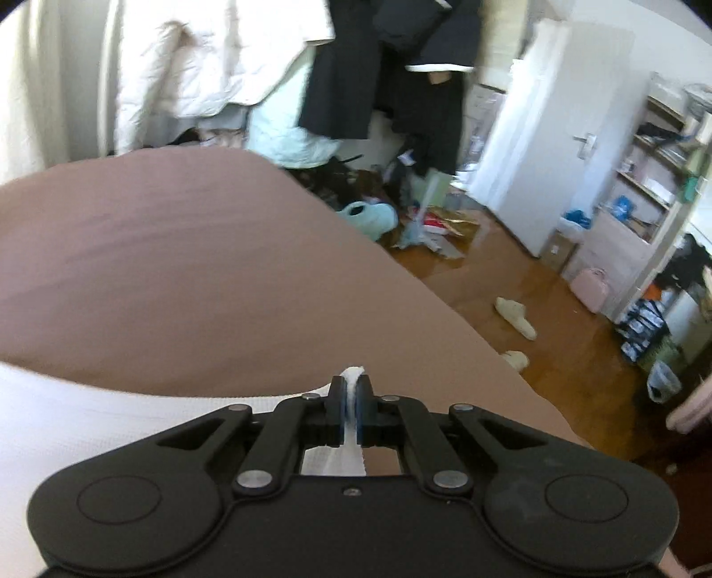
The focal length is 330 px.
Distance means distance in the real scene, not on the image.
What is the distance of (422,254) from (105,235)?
1.51 meters

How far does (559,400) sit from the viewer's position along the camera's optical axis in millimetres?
1125

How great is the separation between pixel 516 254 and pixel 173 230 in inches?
86.04

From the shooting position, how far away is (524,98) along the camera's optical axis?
1777 millimetres

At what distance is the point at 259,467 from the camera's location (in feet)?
0.20

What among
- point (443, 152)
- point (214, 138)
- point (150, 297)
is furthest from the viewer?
point (443, 152)

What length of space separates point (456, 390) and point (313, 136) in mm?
812

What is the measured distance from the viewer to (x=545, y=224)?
77.78 inches

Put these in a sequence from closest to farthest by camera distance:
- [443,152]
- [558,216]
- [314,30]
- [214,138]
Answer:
[314,30], [214,138], [443,152], [558,216]

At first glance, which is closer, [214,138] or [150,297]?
[150,297]

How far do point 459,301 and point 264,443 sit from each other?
145.1cm

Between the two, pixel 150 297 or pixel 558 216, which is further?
pixel 558 216

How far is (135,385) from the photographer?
0.17m

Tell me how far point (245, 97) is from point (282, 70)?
124 millimetres

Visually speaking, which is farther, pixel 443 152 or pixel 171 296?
pixel 443 152

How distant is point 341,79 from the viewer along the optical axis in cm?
73.0

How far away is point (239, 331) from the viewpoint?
0.735ft

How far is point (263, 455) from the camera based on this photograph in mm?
66

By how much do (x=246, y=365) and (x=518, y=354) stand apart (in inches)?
51.63

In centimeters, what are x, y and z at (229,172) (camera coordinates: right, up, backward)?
(-17.5, 20.5, -43.9)

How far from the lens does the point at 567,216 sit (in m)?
1.88

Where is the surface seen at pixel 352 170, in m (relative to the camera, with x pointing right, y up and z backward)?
(0.017, 0.609, -1.350)

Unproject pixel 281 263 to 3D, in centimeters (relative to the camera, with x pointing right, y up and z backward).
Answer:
(-6.1, 4.3, -29.8)
